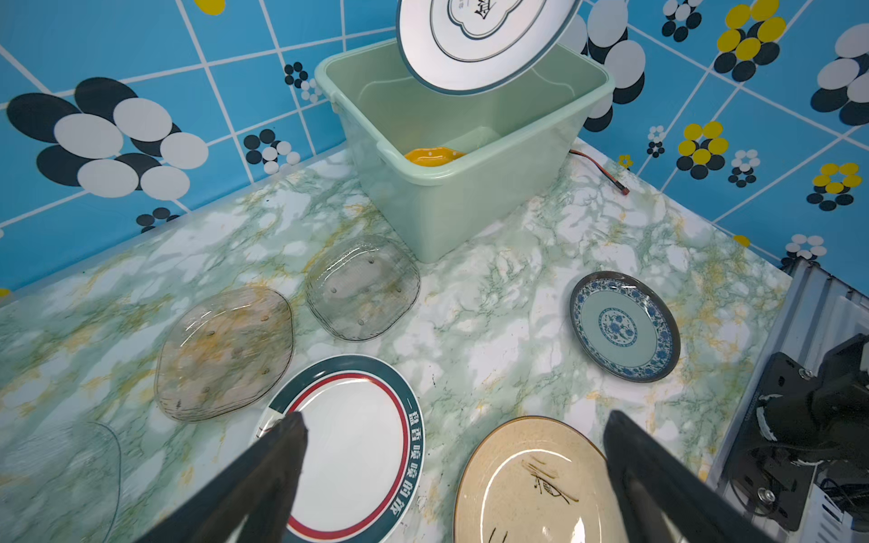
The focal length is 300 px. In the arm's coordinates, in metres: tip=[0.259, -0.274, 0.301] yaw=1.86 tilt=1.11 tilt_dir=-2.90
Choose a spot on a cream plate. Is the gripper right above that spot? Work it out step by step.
Cream plate: at (535, 491)
Spot straight below the gripper: (425, 476)
Error right in the image: about 0.117 m
Error up in the image: about -0.012 m
Image right, in the arm's axes = (cos(yaw), sin(yaw)) = (cos(1.86), sin(1.86)) = (-0.285, 0.958)
Image up, in the arm's axes = (-sin(yaw), cos(yaw)) = (-0.958, -0.285)
Move = error right * image right + error up * image up = 0.117 * (-0.285, 0.958) + (-0.012) * (-0.958, -0.285) = (-0.022, 0.116) m
Target = tip + move = (0.259, -0.274) + (-0.022, 0.116) = (0.237, -0.158) m
Distance to move = sqrt((-0.022)^2 + 0.116^2) = 0.118 m
Lined up (within 0.02 m)? 0.118 >= 0.02, so no
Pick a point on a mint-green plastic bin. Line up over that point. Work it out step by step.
Mint-green plastic bin: at (484, 182)
Spot straight below the gripper: (425, 476)
Error right in the image: about 0.060 m
Error up in the image: about 0.285 m
Image right, in the arm's axes = (cos(yaw), sin(yaw)) = (cos(1.86), sin(1.86)) = (-0.285, 0.958)
Image up, in the arm's axes = (-sin(yaw), cos(yaw)) = (-0.958, -0.285)
Move = error right * image right + error up * image up = 0.060 * (-0.285, 0.958) + 0.285 * (-0.958, -0.285) = (-0.290, -0.024) m
Target = tip + move = (0.259, -0.274) + (-0.290, -0.024) = (-0.031, -0.298) m
Distance to move = sqrt((-0.290)^2 + (-0.024)^2) = 0.291 m
Lined up before moving (within 0.02 m)? 0.291 >= 0.02, so no
